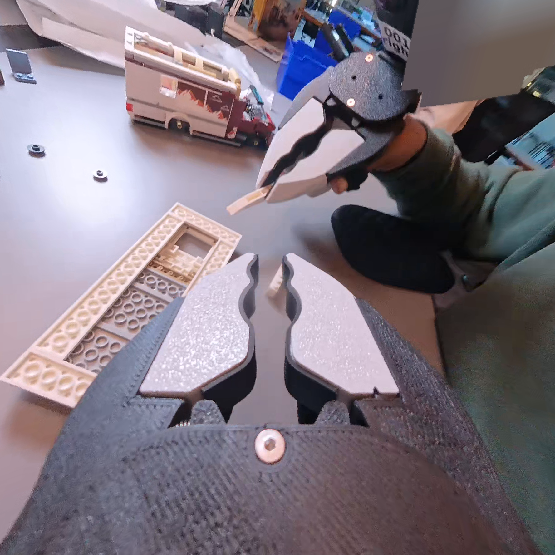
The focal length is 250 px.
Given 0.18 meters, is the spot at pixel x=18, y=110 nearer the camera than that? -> No.
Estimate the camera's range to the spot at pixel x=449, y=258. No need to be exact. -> 0.40 meters, roughly.
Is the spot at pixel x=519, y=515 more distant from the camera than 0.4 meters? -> No.
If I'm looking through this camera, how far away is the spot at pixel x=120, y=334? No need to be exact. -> Roughly 0.14 meters.
